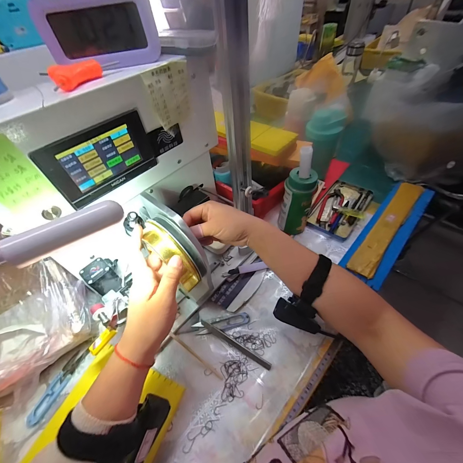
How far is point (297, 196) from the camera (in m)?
0.440
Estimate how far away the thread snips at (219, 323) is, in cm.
40.6
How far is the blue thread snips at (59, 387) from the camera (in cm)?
36.7
